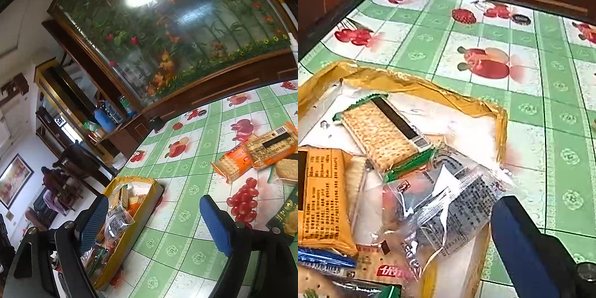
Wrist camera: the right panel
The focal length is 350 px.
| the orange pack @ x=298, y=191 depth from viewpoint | 20 centimeters |
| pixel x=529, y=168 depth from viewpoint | 34 centimeters |
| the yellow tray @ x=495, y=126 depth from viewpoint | 33 centimeters |
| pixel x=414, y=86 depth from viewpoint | 35 centimeters |
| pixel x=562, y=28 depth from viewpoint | 60 centimeters |
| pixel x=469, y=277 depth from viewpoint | 23 centimeters |
